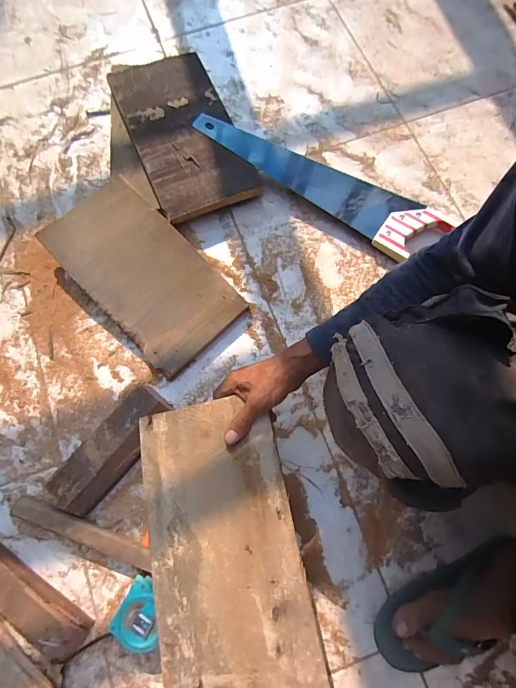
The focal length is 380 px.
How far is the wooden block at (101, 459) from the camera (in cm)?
58.1
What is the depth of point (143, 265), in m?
0.644
